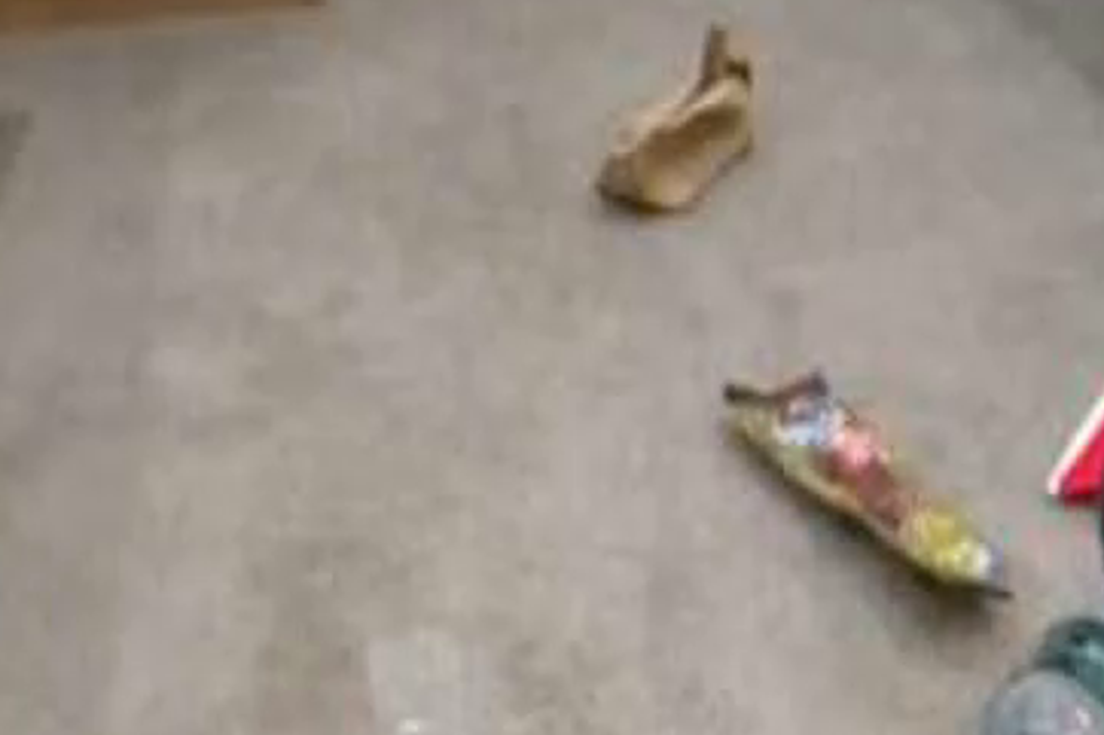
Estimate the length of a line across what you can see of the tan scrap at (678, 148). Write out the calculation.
Actual span ≈ 16.1 cm
Edges: (628, 209), (752, 62)
Apparent span = √((752 - 628)² + (209 - 62)²) = 192 px
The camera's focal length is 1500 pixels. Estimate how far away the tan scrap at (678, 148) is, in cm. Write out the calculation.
Depth = focal length · actual span / apparent span = 1500 · 16.1 / 192 = 125.8 cm
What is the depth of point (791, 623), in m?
0.775
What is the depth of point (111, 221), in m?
1.194
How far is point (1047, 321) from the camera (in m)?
0.997
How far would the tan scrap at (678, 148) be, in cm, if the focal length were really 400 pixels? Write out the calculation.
Depth = focal length · actual span / apparent span = 400 · 16.1 / 192 = 33.5 cm
